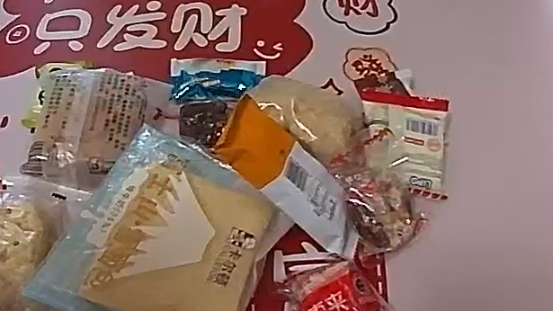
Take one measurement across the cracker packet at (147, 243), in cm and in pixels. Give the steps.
Actual size ≈ 11.4 cm
Endpoints: (86, 206), (246, 304)
Size in pixels = √((246 - 86)² + (304 - 206)²) = 188 px
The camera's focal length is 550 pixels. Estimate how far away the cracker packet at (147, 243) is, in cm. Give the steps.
Distance from the camera = focal length × actual size / size in pixels = 550 × 11.4 / 188 = 33.4 cm
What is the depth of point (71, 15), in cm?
52.9
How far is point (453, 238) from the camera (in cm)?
36.1
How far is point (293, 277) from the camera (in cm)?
34.2
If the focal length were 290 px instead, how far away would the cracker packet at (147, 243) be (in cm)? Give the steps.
Distance from the camera = focal length × actual size / size in pixels = 290 × 11.4 / 188 = 17.6 cm
